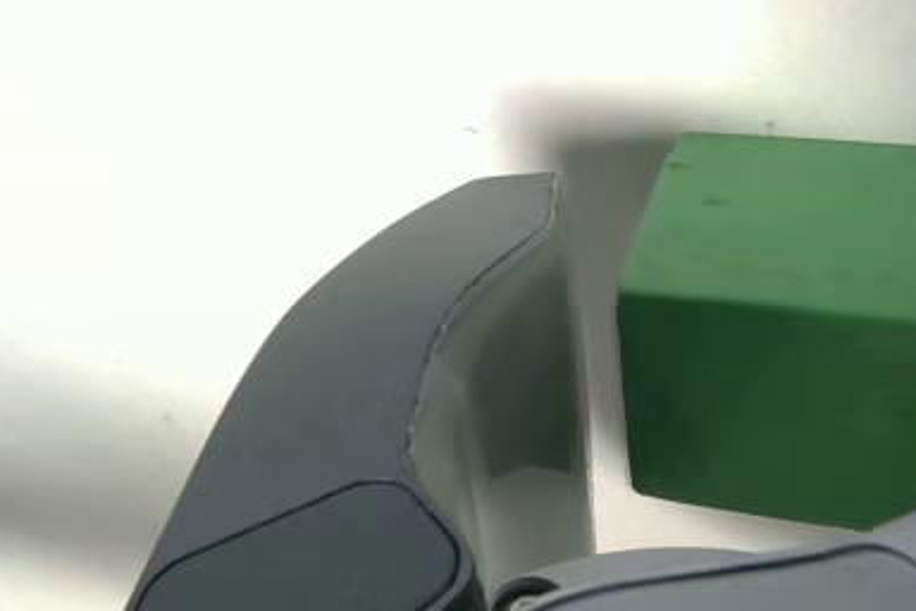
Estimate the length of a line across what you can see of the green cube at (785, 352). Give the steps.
Physical size ≈ 5.3 cm
Opposite edges: (775, 514), (799, 140)
Apparent size = sqrt((799 - 775)^2 + (514 - 140)^2) = 375 px
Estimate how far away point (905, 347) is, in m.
0.104
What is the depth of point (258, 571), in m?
0.070
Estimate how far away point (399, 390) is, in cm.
8.4
